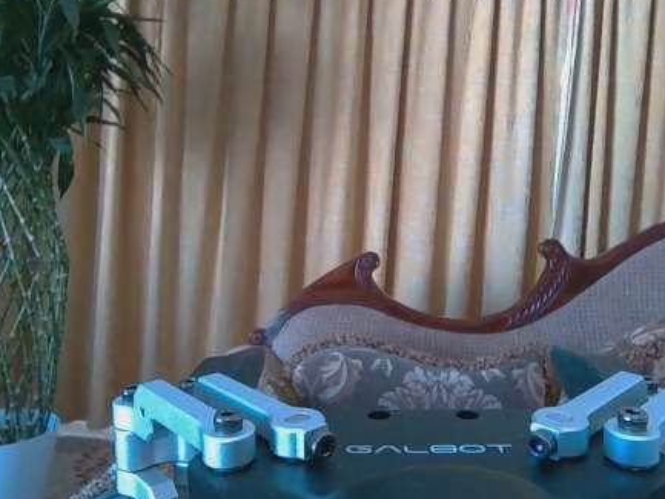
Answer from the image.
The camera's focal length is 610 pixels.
Operator: please estimate depth for the point at (466, 249)
Measure in meters.
Robot: 2.35 m
Operator: Estimate the distance between the camera and the point at (34, 128). Measure in meters.
Robot: 1.72 m
Operator: Distance of the point at (592, 125) from the lens in meters?
Robot: 2.28 m
Operator: How far off is the point at (326, 161) from whoever took this picture in meters?
Robot: 2.38 m
Operator: Distance, the point at (598, 168) to the point at (592, 125) in meters?
Robot: 0.17 m
Operator: Can you tell how far the point at (346, 163) is from the camera in meters?
Robot: 2.37 m
Operator: Checking: how far is the point at (346, 163) from the point at (326, 161) in meters?
Robot: 0.08 m
Operator: Estimate how far from the lens the point at (171, 260) is. Measure in meters.
Robot: 2.44 m
